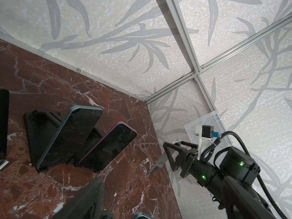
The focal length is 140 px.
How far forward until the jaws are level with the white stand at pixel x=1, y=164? It's 4.0 in.
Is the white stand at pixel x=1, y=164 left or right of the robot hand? Left, no doubt.
